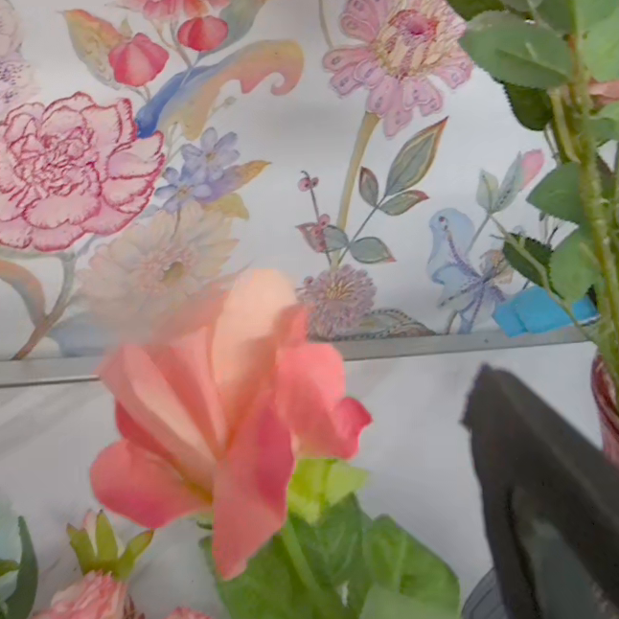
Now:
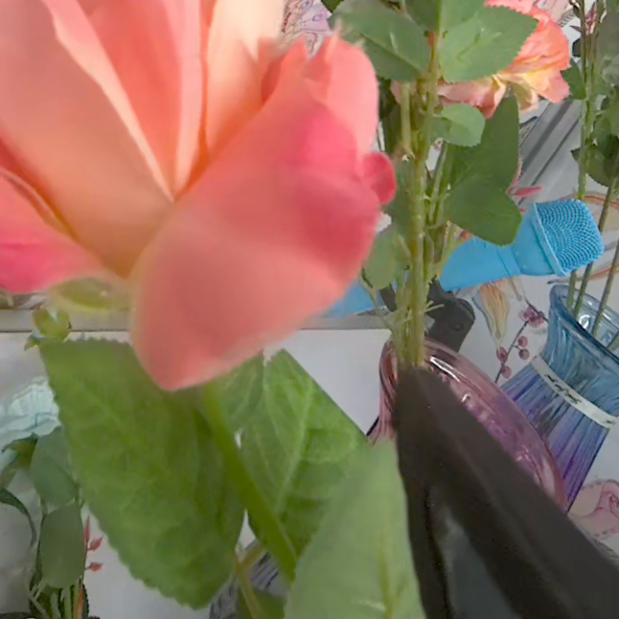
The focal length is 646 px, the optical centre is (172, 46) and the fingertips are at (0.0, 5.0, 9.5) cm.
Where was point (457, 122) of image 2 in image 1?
out of view
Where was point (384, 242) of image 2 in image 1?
[569, 251]
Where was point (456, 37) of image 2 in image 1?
[600, 35]
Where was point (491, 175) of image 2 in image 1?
out of view
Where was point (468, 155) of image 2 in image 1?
out of view
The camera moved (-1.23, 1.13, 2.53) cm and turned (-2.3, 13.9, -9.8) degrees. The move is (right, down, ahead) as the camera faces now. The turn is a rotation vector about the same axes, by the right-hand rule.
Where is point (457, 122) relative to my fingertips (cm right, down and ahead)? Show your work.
In image 1: out of view, so can't triangulate
Depth by eye ≈ 26.6 cm
Right of the camera ≈ 11.7 cm
Down from the camera ≈ 2.9 cm
From the fingertips = (right, down, depth) - fingertips = (11.7, 2.9, 26.6) - (0.0, 5.0, 9.5) = (11.7, -2.1, 17.1) cm
Between the fingers? no
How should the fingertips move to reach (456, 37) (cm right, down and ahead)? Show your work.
In image 1: (600, 35)
Lens distortion: small
Corrected for the turn = (600, 35) rotated by (2.3, -13.9, 9.8) degrees = (401, 64)
Shift in x = 401 - 456 = -55 px
Pixels from centre = 401 - 172 = 229 px
Depth = (focal length · move right - pixels from centre · move ahead) / shift = (646 · (-1.23) - 229 · 2.53) / (-55) = (-794.58 - 579.37) / (-55) = -1373.95 / (-55) = 25.0 cm
Right of the camera = (x - centre x) · depth / focal length = (456 - 172) · 25.0 / 646 = 11.0 cm
Down from the camera = (y - centre y) · depth / focal length = (37 - 46) · 25.0 / 646 = -0.3 cm
From the fingertips = (right, down, depth) - fingertips = (11.0, -0.3, 25.0) - (0.0, 5.0, 9.5) = (11.0, -5.3, 15.5) cm
Between the fingers? no
